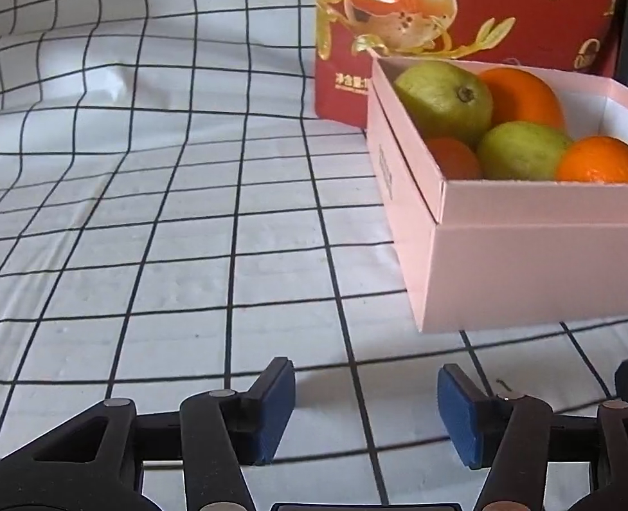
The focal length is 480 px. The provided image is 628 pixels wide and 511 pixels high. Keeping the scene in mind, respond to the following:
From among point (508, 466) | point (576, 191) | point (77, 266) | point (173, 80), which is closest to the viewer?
point (508, 466)

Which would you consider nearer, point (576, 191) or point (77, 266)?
point (576, 191)

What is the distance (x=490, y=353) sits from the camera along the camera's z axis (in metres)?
0.18

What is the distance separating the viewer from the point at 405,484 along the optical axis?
136 mm

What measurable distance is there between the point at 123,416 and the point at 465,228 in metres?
0.12

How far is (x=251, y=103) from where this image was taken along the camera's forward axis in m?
0.39

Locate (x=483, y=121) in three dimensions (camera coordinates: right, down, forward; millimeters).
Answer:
(90, -73, 240)

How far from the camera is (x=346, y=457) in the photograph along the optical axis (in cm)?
14.6

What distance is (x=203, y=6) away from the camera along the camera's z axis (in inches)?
15.31

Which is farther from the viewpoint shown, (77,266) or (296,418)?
(77,266)

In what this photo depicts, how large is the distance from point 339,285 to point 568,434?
143 millimetres

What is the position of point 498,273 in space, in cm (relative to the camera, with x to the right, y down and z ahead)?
(6.9, 0.7, 17.1)

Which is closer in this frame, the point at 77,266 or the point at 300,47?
the point at 77,266

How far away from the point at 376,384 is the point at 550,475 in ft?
0.23

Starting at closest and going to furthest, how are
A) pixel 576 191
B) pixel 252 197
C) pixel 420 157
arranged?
pixel 576 191 < pixel 420 157 < pixel 252 197

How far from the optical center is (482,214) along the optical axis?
0.16 metres

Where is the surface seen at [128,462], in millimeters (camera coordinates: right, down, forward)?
(-33, 36, 75)

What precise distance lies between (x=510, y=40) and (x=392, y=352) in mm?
257

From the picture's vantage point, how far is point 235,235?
0.835ft

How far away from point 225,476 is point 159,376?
0.12m

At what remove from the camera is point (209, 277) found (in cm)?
22.7

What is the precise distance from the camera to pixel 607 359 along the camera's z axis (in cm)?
17.0

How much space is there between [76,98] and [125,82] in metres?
0.04
